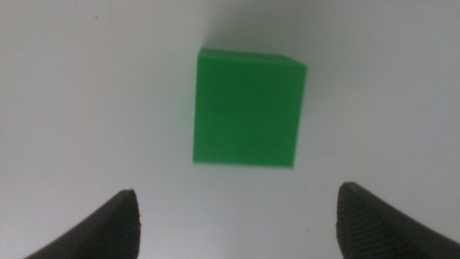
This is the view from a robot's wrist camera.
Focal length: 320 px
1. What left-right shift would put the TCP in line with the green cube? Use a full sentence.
Seen from the wrist camera, the green cube is offset from the fingertips by 0.4 cm to the right.
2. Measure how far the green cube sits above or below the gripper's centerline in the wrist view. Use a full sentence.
According to the wrist camera, the green cube sits relative to the claw's center line at 3.7 cm up.
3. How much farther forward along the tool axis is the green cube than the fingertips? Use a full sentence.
Measured along the approach axis, the fingertips are short of the green cube by 4.0 cm.
